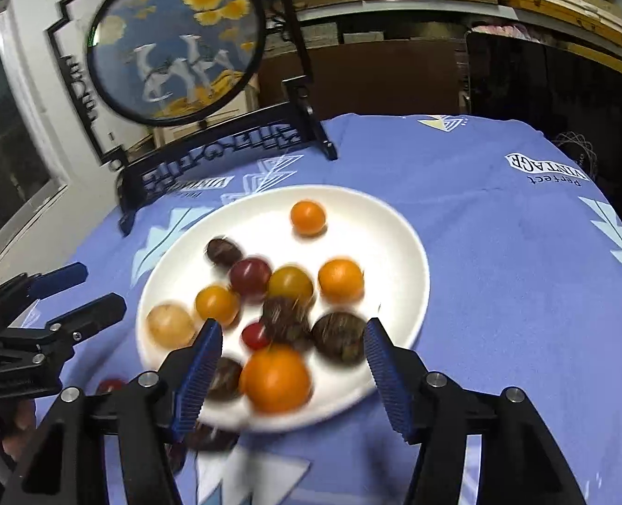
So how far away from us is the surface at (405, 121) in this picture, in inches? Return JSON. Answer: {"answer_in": 20.0}
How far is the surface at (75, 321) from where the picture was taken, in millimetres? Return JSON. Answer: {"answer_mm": 111}
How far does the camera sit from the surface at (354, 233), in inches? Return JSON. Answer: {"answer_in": 11.1}
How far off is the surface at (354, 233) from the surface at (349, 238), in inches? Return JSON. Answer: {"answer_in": 0.3}
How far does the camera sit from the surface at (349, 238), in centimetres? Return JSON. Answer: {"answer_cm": 28.1}
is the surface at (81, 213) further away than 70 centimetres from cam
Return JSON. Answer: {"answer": true}
